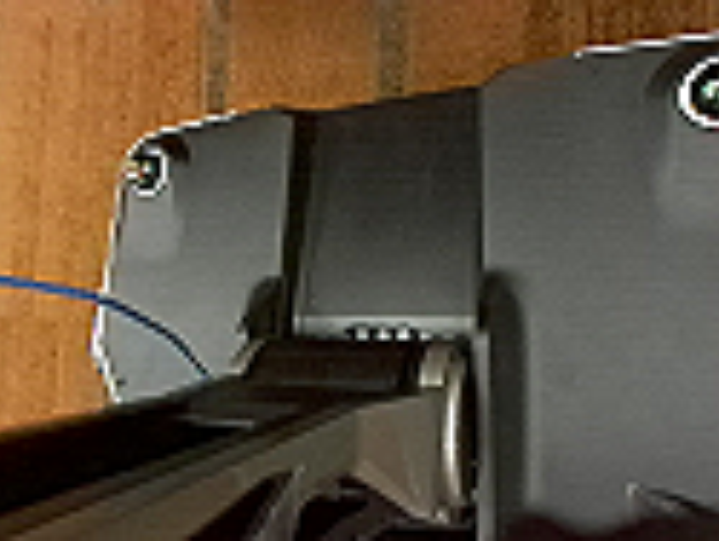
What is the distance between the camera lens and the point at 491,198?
1.379 feet

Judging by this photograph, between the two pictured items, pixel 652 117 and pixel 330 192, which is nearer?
pixel 652 117

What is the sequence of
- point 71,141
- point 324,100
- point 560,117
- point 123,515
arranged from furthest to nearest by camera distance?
point 71,141
point 324,100
point 560,117
point 123,515

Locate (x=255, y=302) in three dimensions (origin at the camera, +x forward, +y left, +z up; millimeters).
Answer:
(486, 95, -29)

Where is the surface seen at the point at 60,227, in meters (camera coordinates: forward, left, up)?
(0.967, 0.539, 0.078)

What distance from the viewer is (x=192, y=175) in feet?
1.765

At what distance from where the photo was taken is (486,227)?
1.376 feet

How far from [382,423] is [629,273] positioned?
23.4 cm

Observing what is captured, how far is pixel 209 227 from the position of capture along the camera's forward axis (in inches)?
20.50

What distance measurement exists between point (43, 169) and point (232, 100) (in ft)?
1.290

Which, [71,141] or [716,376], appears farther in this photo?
[71,141]

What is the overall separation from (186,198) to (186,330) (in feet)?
0.440

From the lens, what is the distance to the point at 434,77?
741 millimetres

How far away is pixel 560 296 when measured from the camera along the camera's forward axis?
1.284 feet

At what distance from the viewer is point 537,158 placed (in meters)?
0.414

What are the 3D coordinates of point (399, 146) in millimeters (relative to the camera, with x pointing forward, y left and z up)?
(504, -40, 120)

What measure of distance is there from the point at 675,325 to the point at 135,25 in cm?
94.7

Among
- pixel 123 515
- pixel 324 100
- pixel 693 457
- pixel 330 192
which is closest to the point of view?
pixel 123 515

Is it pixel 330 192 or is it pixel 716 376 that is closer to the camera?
pixel 716 376

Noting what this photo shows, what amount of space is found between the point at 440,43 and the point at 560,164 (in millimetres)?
415

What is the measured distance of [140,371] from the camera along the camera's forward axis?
52.8cm

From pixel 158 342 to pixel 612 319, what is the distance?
0.413 meters

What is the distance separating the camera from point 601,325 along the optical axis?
38.1cm
